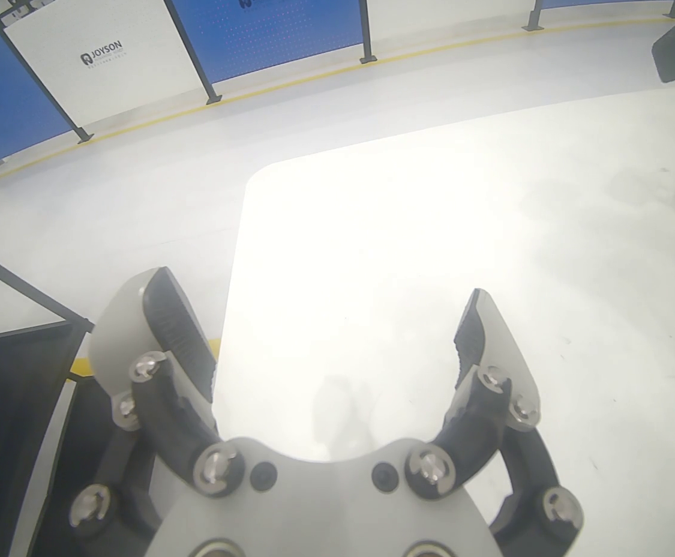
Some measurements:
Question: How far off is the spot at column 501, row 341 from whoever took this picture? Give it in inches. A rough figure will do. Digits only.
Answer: 4

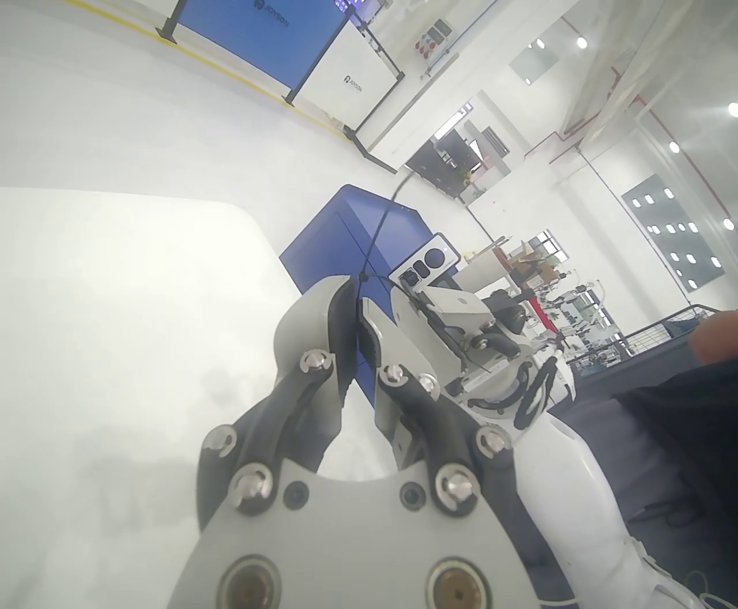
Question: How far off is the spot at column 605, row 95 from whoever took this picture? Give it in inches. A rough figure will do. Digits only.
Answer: 191

